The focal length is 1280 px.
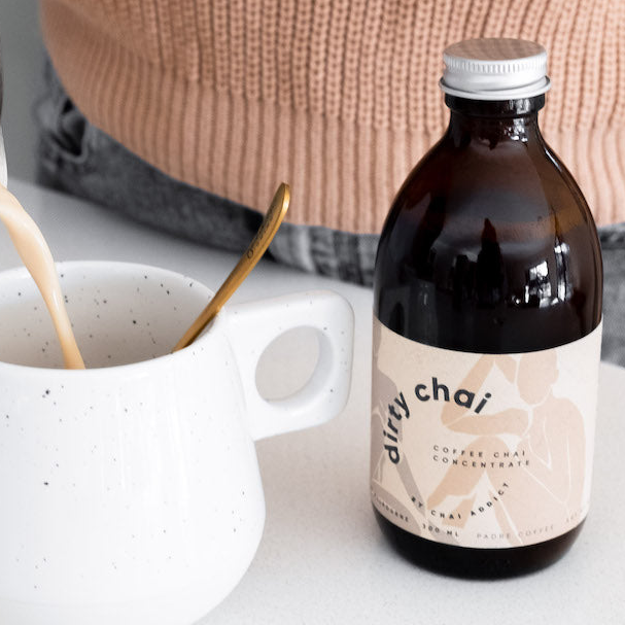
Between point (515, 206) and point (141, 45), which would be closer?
point (515, 206)

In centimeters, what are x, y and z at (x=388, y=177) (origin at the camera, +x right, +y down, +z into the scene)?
(4, -8, 72)

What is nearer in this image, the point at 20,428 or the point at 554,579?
the point at 20,428

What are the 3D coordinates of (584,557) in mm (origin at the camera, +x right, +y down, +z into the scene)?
(103, 93, 496)

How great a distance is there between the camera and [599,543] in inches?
19.9

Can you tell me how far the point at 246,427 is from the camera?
0.44m

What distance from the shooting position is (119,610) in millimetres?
410

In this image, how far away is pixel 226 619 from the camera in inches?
18.1

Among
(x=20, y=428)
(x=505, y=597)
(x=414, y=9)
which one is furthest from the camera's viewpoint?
(x=414, y=9)

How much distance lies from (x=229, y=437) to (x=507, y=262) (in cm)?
11

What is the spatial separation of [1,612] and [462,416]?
164mm

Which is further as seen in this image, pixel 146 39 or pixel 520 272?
pixel 146 39

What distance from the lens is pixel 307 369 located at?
62 centimetres

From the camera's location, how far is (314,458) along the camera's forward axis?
1.82 feet

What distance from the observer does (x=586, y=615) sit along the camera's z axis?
1.53ft

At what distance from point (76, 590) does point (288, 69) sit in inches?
15.0

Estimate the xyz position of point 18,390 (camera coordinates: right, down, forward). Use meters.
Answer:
(-0.09, 0.02, 0.39)

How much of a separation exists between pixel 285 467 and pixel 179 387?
15 centimetres

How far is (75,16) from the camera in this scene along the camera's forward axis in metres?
0.80

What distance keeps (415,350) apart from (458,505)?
58 mm

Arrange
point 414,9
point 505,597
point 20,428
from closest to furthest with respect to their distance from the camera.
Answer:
point 20,428, point 505,597, point 414,9

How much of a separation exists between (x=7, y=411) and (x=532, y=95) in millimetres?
196

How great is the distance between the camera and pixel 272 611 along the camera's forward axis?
0.46 m
